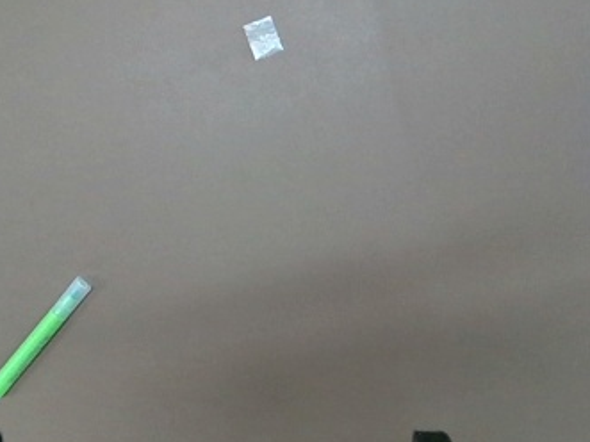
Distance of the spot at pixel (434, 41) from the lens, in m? 0.544m
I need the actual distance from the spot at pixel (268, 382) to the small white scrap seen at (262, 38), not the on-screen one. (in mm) 282mm
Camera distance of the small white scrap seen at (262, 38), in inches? 21.5in
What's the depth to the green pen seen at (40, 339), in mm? 575mm
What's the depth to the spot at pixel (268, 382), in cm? 58.2cm
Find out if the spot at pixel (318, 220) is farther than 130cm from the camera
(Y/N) N
